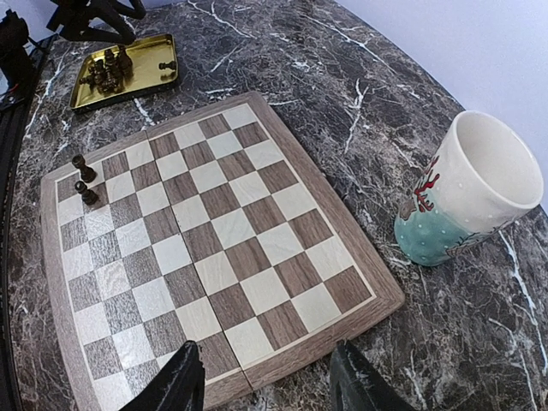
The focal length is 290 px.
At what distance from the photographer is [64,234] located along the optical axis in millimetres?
242

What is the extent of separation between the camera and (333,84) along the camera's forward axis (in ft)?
1.343

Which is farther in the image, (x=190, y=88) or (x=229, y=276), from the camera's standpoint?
(x=190, y=88)

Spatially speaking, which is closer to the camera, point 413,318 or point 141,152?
point 413,318

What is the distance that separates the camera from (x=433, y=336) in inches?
9.09

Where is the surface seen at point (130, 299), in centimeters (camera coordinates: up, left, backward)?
(-7.6, 11.2, -21.6)

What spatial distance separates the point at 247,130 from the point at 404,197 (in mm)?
192

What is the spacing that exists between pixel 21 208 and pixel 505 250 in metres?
0.604

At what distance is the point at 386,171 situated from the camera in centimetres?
32.7

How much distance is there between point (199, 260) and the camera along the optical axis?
236 millimetres

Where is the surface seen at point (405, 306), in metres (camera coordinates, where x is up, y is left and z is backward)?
(-0.095, -0.132, -0.247)

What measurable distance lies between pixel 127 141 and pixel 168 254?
150mm

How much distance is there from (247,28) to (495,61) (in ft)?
1.497

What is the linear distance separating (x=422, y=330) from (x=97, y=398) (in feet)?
0.953

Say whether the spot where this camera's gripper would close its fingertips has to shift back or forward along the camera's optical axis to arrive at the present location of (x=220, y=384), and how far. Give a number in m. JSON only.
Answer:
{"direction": "forward", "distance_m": 0.093}

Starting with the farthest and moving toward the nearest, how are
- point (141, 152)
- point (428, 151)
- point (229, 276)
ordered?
point (428, 151) > point (141, 152) > point (229, 276)

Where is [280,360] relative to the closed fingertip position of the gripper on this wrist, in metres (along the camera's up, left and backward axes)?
(-0.062, -0.010, -0.104)

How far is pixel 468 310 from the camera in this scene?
0.242m

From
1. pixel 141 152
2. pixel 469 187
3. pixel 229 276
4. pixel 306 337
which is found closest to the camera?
pixel 469 187

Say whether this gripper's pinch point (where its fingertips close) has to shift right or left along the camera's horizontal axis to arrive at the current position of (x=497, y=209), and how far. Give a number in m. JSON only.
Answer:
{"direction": "right", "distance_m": 0.154}

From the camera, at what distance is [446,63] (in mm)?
438

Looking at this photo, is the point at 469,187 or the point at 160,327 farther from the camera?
the point at 160,327

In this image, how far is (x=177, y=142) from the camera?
0.986 ft

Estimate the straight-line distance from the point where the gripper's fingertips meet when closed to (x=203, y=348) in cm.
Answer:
12.9

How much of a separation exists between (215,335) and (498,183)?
0.267 meters

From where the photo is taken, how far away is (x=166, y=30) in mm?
496

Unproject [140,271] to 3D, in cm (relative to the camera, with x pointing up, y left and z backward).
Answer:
(-5.5, 10.6, -22.9)
